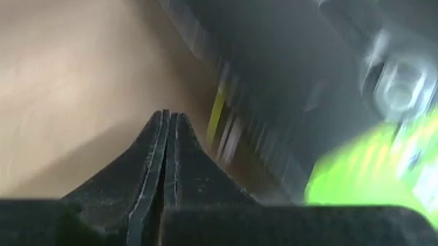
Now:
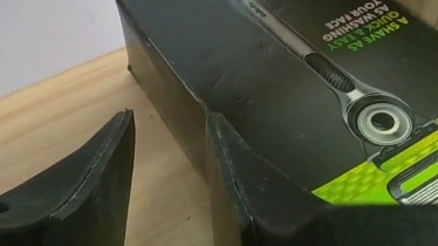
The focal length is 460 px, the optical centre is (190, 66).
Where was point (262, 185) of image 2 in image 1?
on the gripper
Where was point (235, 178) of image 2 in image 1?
on the gripper
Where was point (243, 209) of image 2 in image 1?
on the gripper
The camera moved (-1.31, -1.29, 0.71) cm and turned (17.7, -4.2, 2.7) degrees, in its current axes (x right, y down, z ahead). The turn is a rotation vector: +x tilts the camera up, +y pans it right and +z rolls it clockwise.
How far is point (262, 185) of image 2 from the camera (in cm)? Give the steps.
In image 1: it moves with the camera, so can't triangulate
Depth by eye ≈ 8.8 cm
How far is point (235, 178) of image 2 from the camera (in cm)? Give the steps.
In image 1: it moves with the camera, so can't triangulate
Depth by eye ≈ 9.2 cm
